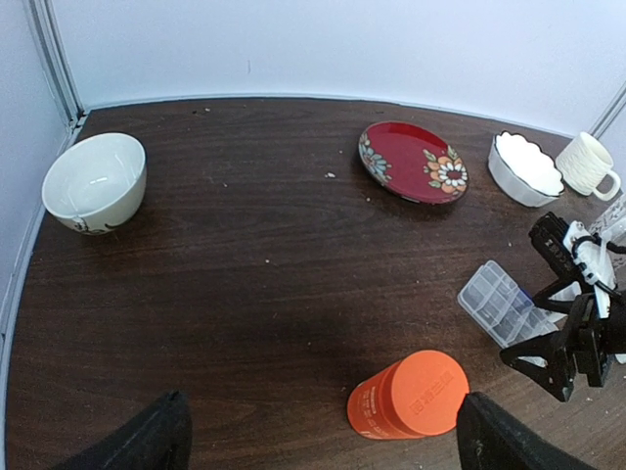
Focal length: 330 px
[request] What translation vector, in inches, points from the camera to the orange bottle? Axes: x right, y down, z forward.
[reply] (2.0, 3.4, 6.5)
